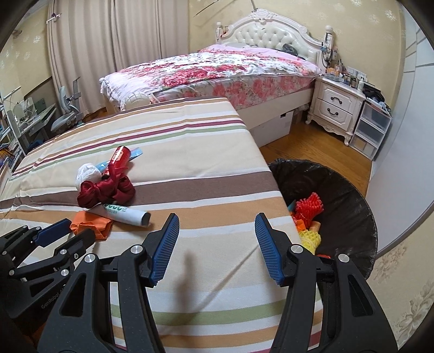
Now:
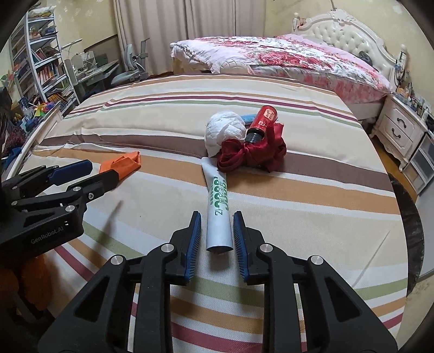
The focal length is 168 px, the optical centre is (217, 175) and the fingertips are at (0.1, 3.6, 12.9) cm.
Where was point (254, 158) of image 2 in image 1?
[104, 199]
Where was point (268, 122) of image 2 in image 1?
[114, 164]
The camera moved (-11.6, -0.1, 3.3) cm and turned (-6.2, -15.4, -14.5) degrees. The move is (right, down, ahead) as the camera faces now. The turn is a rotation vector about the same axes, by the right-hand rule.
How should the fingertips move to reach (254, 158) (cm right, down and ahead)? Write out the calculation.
Match in image 1: (104, 199)
Lens distortion: too large to triangulate
Depth ≈ 14.0 cm
Right of the camera = (x - centre x) × depth / focal length = (254 - 217) × 14.0 / 168 = 3.1 cm
Down from the camera = (y - centre y) × depth / focal length = (158 - 175) × 14.0 / 168 = -1.4 cm
Offset = (right, down, depth) - fingertips = (3.1, -1.4, 14.0) - (0.1, 3.6, 12.9) = (3.0, -5.0, 1.1) cm
Would closing now pinch that exact spot? no
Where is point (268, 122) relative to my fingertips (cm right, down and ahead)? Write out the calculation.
Match in image 1: (114, 164)
Lens distortion: too large to triangulate
Depth ≈ 17.0 cm
Right of the camera ≈ 5.5 cm
Down from the camera ≈ -5.7 cm
Offset = (right, down, depth) - fingertips = (5.5, -5.7, 17.0) - (0.1, 3.6, 12.9) = (5.4, -9.3, 4.1) cm
Would closing now pinch that exact spot? no
